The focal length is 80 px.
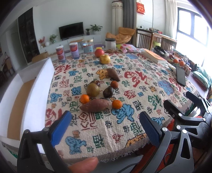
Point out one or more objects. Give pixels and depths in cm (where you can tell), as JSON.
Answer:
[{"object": "phone", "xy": [180, 75]}, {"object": "white open box", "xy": [39, 85], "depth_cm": 24.5}, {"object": "book", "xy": [153, 55], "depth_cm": 53.4}, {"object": "snack bag", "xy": [125, 47], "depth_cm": 60.1}, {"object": "patterned tablecloth", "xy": [132, 82], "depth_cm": 35.7}, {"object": "red apple", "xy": [99, 52], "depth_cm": 52.5}]

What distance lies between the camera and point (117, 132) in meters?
0.203

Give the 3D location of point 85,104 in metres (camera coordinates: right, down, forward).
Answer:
(-0.061, 0.051, 0.246)

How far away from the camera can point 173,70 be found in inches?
16.90

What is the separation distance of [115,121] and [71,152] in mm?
163

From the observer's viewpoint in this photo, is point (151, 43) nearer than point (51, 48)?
Yes

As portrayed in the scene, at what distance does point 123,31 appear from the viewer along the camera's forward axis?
2057 millimetres

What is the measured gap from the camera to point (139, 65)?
451 mm

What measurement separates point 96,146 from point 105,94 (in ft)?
0.577

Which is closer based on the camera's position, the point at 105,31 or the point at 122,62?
the point at 122,62

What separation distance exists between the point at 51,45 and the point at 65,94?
2.937m

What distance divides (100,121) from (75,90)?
0.572 feet

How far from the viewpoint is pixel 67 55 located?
6.984ft

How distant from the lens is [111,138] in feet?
0.625

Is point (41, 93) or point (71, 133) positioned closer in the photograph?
point (71, 133)

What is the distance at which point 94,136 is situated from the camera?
19.9cm

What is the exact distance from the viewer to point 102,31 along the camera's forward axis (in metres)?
2.489

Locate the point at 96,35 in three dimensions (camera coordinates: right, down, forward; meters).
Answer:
(-0.291, -1.878, 2.466)
